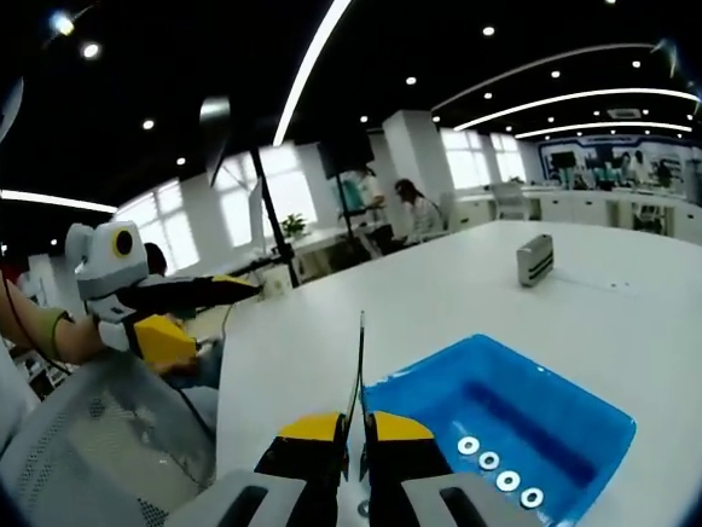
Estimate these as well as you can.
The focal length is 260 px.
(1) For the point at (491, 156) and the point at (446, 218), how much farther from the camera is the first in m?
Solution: 3.09
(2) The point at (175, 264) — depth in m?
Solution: 3.57
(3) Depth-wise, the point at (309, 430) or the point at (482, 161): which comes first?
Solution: point at (309, 430)
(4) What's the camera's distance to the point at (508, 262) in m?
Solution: 0.50
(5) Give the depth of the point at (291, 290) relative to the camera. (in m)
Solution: 0.73
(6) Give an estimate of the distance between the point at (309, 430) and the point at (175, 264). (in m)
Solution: 4.56
